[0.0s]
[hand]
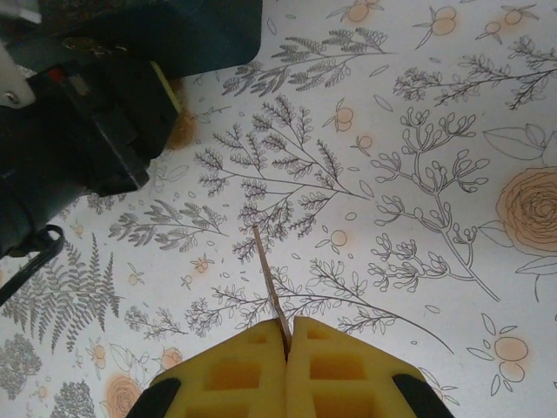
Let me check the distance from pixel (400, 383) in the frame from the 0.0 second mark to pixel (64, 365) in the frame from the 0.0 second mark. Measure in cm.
The actual distance between pixel (400, 383) in the frame from the 0.0 second mark and pixel (64, 365) in the frame from the 0.0 second mark is close to 31.3 centimeters.
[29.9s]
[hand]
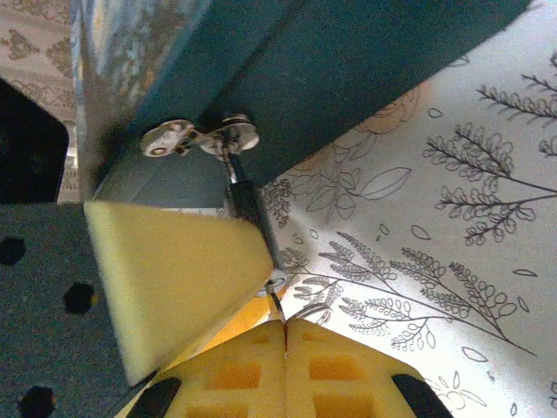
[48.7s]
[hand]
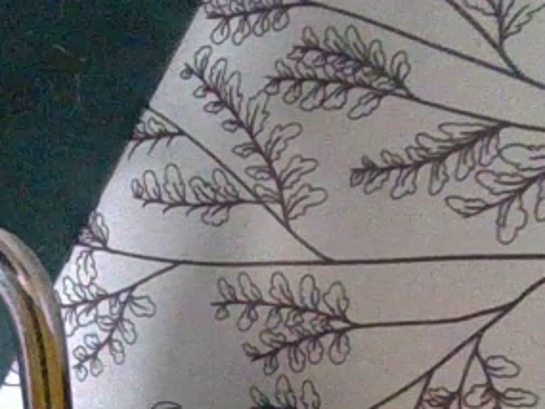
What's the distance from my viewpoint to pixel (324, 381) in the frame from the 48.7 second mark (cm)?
The camera sees pixel (324, 381) in the frame from the 48.7 second mark at a depth of 9.7 centimeters.
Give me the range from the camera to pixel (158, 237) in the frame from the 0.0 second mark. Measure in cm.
Seen from the camera, pixel (158, 237) in the frame from the 0.0 second mark lies at a depth of 24.5 centimeters.
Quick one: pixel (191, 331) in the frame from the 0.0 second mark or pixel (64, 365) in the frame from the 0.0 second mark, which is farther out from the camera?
Of pixel (64, 365) in the frame from the 0.0 second mark and pixel (191, 331) in the frame from the 0.0 second mark, the camera is farther from pixel (64, 365) in the frame from the 0.0 second mark.
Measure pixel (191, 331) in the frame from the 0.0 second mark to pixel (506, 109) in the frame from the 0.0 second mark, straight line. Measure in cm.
The distance separating pixel (191, 331) in the frame from the 0.0 second mark and pixel (506, 109) in the frame from the 0.0 second mark is roughly 22.2 centimeters.
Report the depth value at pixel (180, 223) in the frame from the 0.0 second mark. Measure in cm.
The depth of pixel (180, 223) in the frame from the 0.0 second mark is 23.8 centimeters.
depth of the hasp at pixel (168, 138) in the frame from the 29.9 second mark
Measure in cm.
The hasp at pixel (168, 138) in the frame from the 29.9 second mark sits 9.7 centimeters from the camera.
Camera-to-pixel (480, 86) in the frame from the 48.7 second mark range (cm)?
The z-distance from the camera to pixel (480, 86) in the frame from the 48.7 second mark is 9.0 centimeters.
